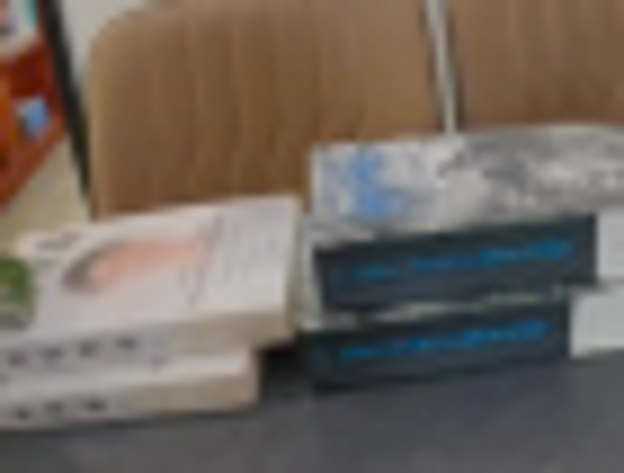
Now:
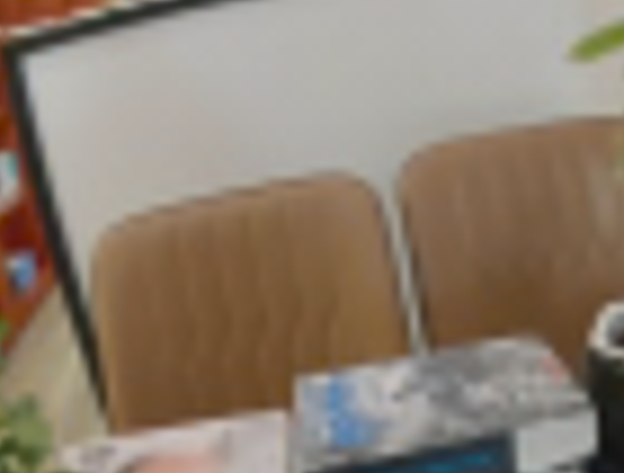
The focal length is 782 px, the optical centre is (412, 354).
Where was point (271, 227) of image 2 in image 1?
[295, 20]
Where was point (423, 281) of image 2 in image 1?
[466, 103]
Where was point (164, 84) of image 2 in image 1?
out of view
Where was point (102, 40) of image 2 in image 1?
out of view
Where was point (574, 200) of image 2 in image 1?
out of view
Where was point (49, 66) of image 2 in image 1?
out of view
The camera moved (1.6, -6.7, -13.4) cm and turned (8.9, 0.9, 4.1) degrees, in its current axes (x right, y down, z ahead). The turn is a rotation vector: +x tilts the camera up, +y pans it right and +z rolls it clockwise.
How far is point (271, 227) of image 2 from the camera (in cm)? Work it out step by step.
Same point in image 1: (295, 20)
Lens distortion: too large to triangulate
Depth by eye ≈ 98.1 cm
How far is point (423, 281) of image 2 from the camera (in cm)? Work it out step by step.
Same point in image 1: (466, 103)
Lens distortion: too large to triangulate
Depth by eye ≈ 109.3 cm
